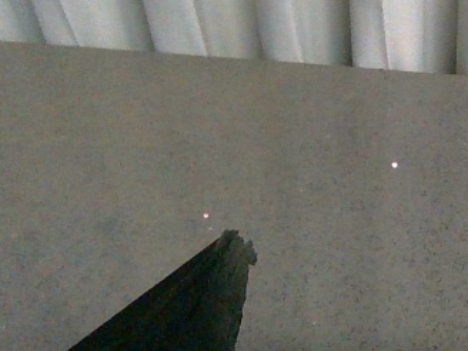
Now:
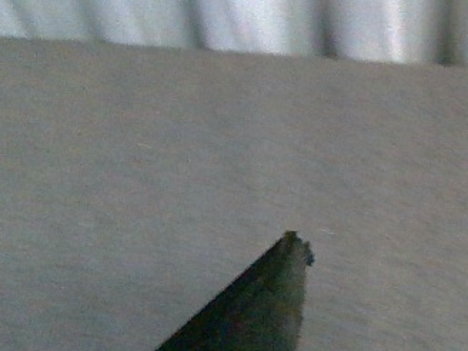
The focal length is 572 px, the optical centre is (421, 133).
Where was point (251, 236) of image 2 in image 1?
[434, 203]
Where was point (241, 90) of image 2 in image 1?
[394, 101]
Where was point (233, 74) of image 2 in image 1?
[384, 90]
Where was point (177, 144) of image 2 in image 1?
[356, 140]
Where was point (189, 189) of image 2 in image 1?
[375, 170]
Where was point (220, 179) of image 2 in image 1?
[397, 164]
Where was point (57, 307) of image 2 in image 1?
[304, 245]
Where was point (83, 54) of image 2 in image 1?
[259, 74]
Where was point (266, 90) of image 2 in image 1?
[414, 102]
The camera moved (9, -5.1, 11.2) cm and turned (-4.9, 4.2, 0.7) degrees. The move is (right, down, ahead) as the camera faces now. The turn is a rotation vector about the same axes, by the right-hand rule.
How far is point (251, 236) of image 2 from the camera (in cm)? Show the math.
In image 1: (434, 203)
Lens distortion: small
With the camera's turn undone = (434, 203) rotated by (4.9, -4.2, -0.7) degrees = (393, 154)
Parallax in x = 393 - 251 = 142 px
Pixels from centre = 393 - 421 = -28 px
Depth = (focal length * move right - pixels from centre * move ahead) / parallax = (572 * 9 - (-28) * 11.2) / 142 = (5148 - (-313.6)) / 142 = 5461.6 / 142 = 38.5 cm
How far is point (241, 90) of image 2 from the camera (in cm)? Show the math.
In image 1: (394, 101)
Lens distortion: small
With the camera's turn undone = (394, 101) rotated by (4.9, -4.2, -0.7) degrees = (351, 52)
Parallax in x = 351 - 241 = 110 px
Pixels from centre = 351 - 421 = -70 px
Depth = (focal length * move right - pixels from centre * move ahead) / parallax = (572 * 9 - (-70) * 11.2) / 110 = (5148 - (-784)) / 110 = 5932 / 110 = 53.9 cm
